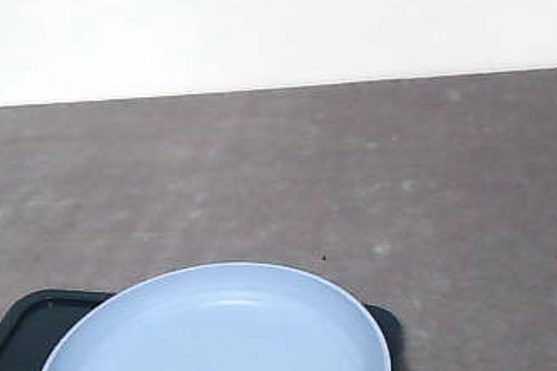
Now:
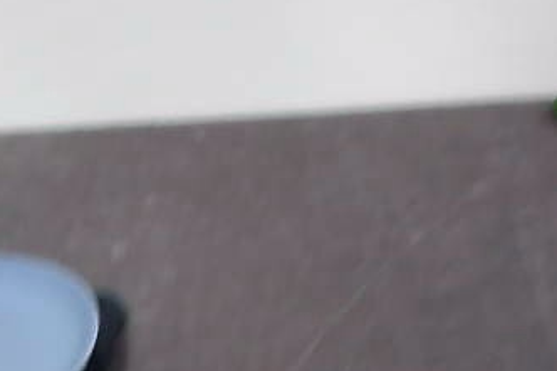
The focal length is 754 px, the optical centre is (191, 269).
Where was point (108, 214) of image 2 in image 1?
[364, 201]
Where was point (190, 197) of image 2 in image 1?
[453, 181]
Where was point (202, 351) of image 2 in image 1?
out of view
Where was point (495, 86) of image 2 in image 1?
out of view
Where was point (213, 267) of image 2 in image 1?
[492, 278]
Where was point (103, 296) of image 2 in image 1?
[374, 307]
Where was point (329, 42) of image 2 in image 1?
out of view
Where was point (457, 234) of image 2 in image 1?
out of view
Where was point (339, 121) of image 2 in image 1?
out of view
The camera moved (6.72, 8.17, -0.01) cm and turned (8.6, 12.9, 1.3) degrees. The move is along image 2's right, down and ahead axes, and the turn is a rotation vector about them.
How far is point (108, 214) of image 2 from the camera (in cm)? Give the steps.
Same point in image 1: (364, 201)
Lens distortion: small
Without the rotation = (364, 201) rotated by (-8.6, -12.9, -1.3) degrees = (191, 313)
Shift in y = 313 - 214 = 99 px
Pixels from centre = 313 - 269 = 44 px
Depth = (focal length * move down - pixels from centre * move ahead) / shift = (754 * 8.17 - 44 * (-0.01)) / 99 = (6160.18 - (-0.44)) / 99 = 6160.62 / 99 = 62.2 cm
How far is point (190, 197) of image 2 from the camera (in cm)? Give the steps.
Same point in image 1: (453, 181)
Lens distortion: small
Without the rotation = (453, 181) rotated by (-8.6, -12.9, -1.3) degrees = (272, 293)
Shift in y = 293 - 197 = 96 px
Pixels from centre = 293 - 269 = 24 px
Depth = (focal length * move down - pixels from centre * move ahead) / shift = (754 * 8.17 - 24 * (-0.01)) / 96 = (6160.18 - (-0.24)) / 96 = 6160.42 / 96 = 64.2 cm
